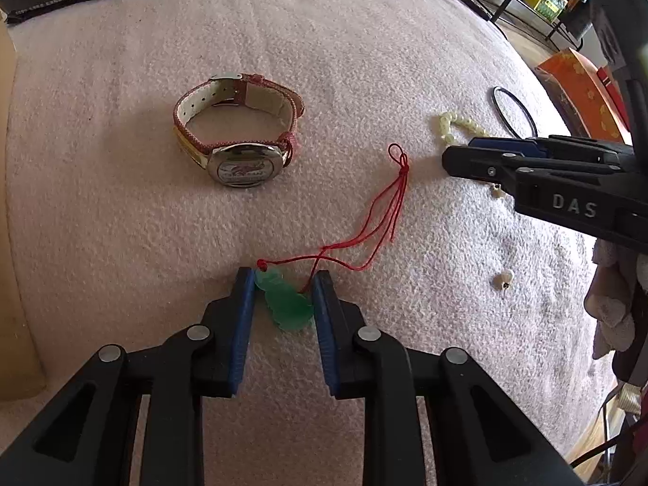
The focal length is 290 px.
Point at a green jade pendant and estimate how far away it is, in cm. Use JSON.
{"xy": [283, 303], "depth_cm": 11.4}
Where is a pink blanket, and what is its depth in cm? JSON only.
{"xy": [136, 212], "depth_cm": 11.9}
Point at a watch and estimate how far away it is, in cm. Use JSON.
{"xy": [239, 132], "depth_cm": 14.4}
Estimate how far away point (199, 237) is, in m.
0.121
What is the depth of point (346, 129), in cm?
15.6
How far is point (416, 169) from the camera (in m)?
0.154
